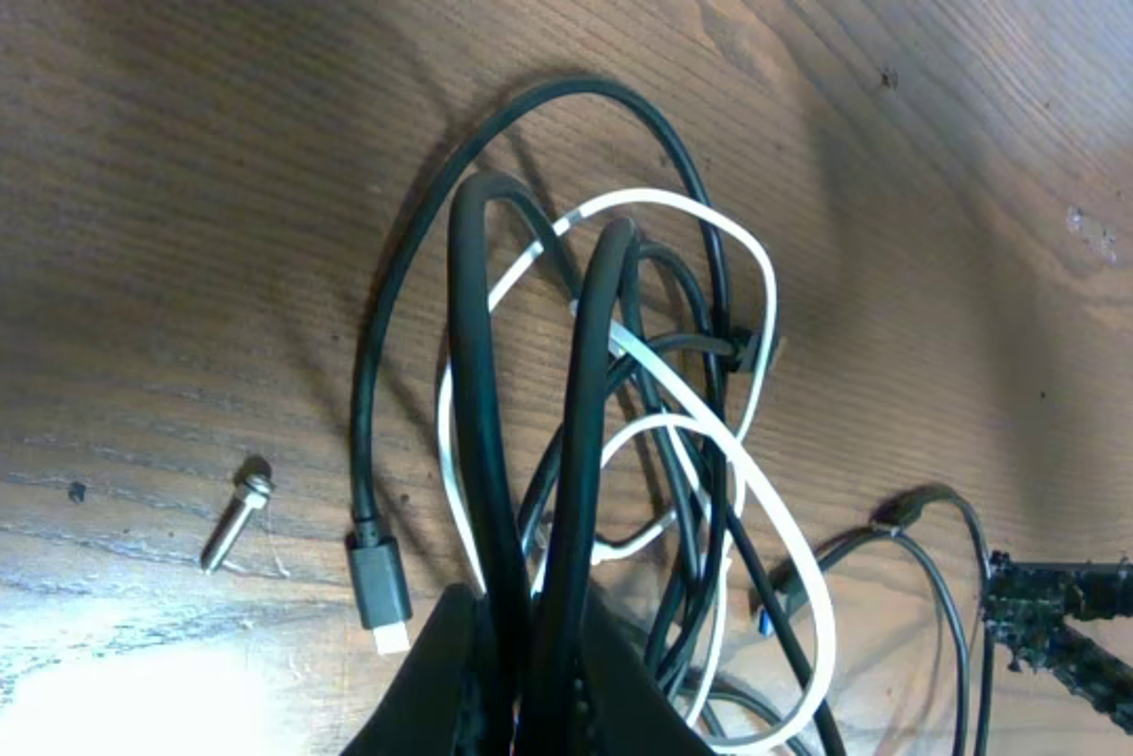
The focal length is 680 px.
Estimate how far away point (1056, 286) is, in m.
0.384
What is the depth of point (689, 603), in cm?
21.6
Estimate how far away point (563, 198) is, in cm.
19.0
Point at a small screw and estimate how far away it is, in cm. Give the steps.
Position in the image: (252, 490)
Edge pixels: (200, 563), (266, 476)
Apparent span = sqrt((266 - 200)^2 + (563 - 476)^2) = 109 px
Actual span ≈ 2.3 cm
Depth = focal length * actual span / apparent span = 680 * 2.3 / 109 = 14.3 cm
